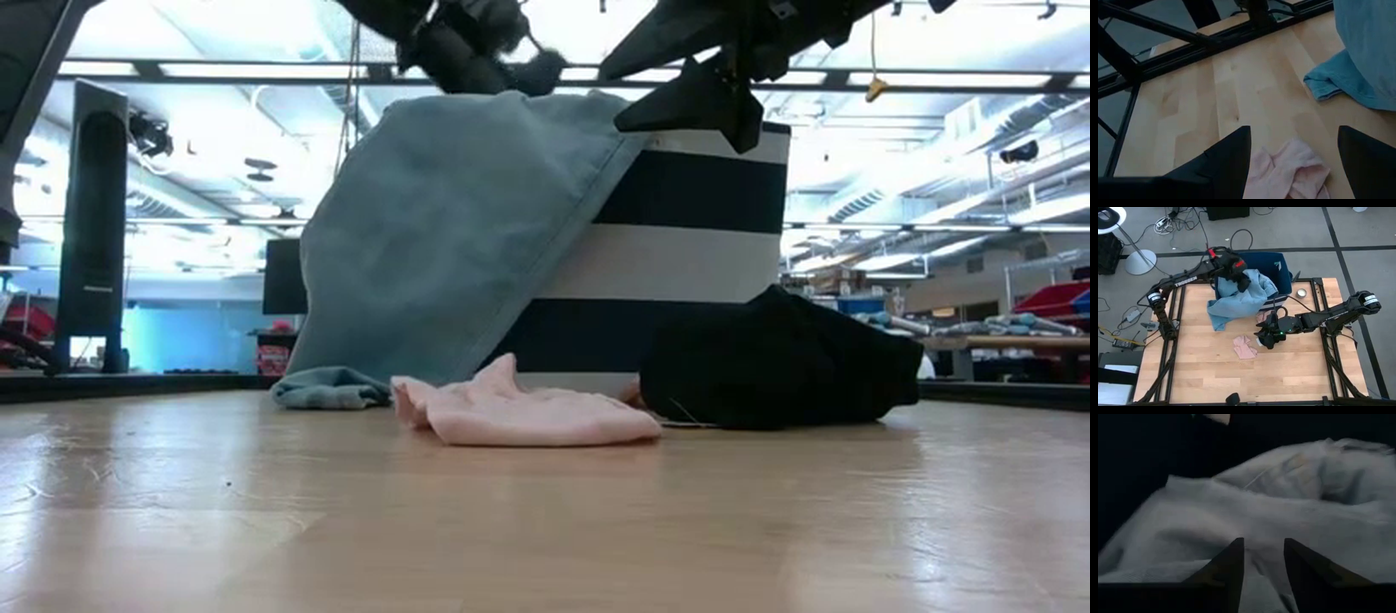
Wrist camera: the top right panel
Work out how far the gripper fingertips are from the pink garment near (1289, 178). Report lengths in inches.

7.8 in

